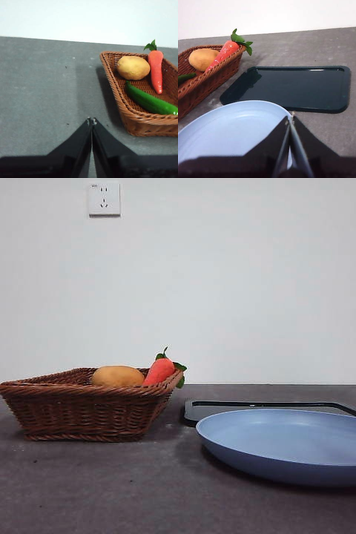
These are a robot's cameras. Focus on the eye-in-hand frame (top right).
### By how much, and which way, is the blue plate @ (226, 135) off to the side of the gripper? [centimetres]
left 10.4

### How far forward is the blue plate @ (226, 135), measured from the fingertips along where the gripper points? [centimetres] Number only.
14.6

